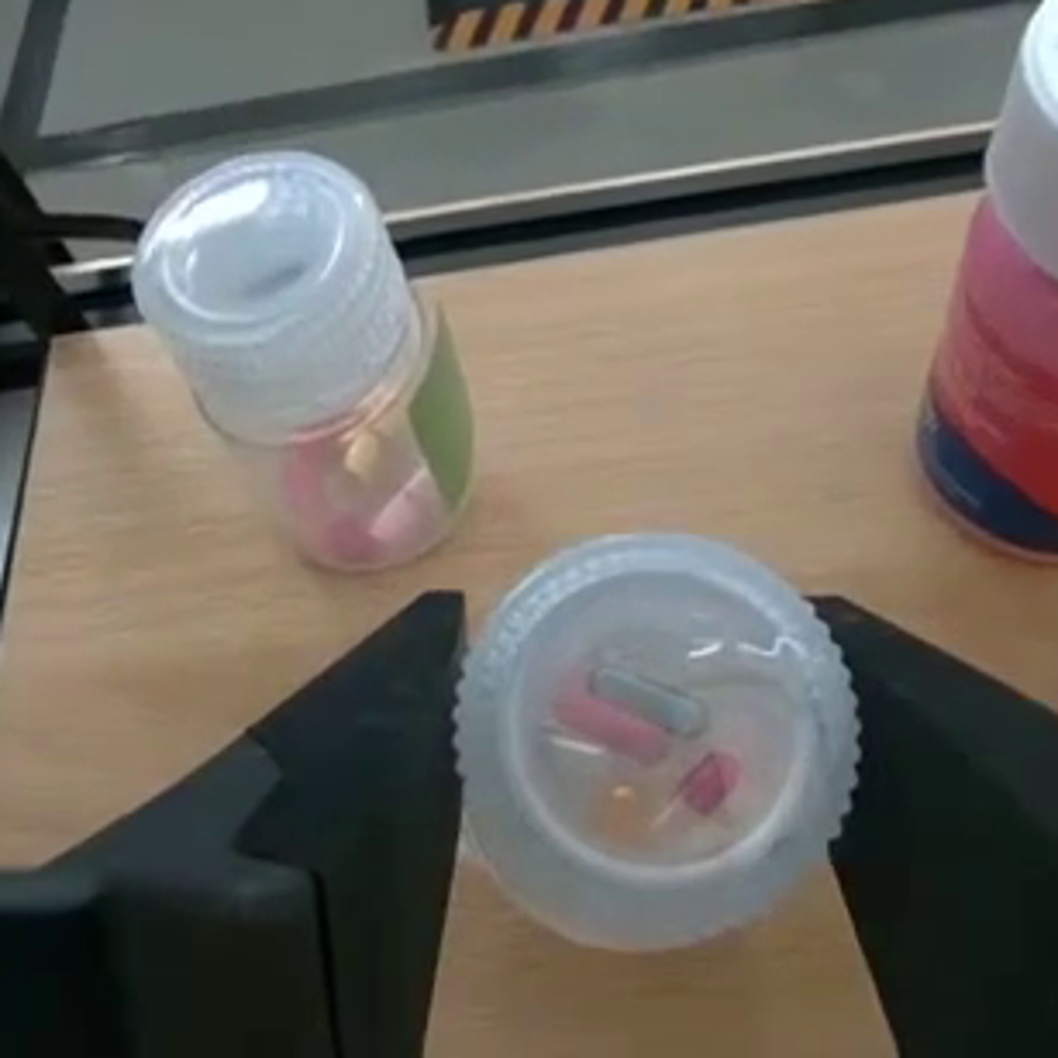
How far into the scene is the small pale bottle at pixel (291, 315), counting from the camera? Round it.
13 cm
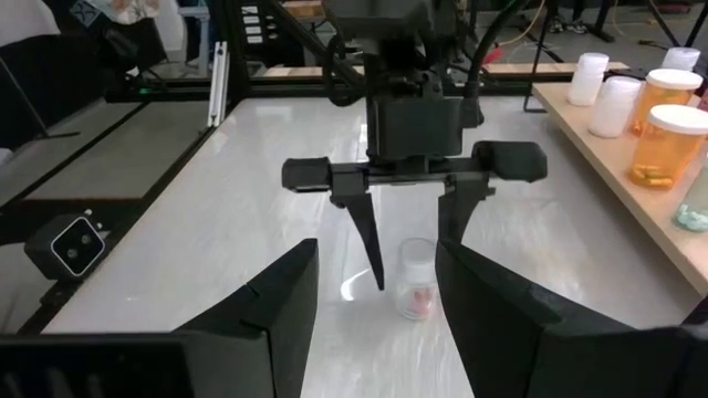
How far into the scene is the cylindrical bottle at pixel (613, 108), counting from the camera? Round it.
39 cm
